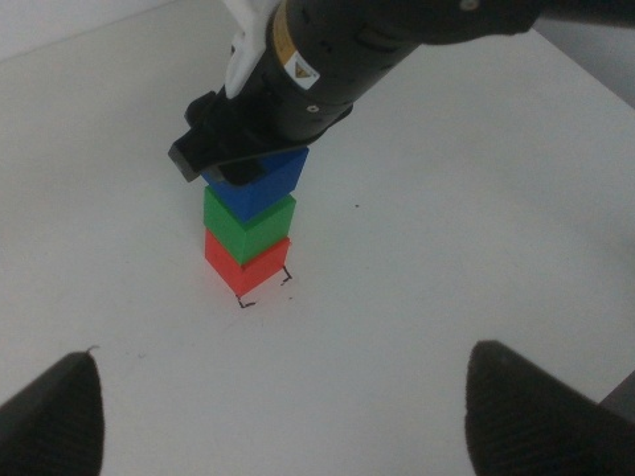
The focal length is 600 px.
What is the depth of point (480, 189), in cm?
59.5
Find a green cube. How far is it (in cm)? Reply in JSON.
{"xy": [246, 238], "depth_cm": 43.3}
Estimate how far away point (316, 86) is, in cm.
26.6
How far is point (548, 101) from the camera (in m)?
0.670
